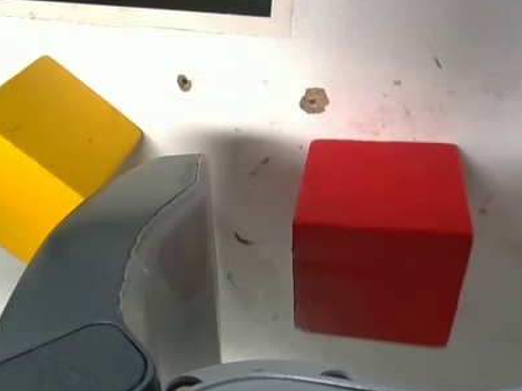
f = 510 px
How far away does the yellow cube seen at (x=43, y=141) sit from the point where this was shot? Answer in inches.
Roughly 5.5 inches.
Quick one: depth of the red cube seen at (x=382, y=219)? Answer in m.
Around 0.119 metres.
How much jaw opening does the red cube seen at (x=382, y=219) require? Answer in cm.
Close to 4.0 centimetres.
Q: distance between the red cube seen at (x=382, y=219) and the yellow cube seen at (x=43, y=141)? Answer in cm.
About 9.0 centimetres.
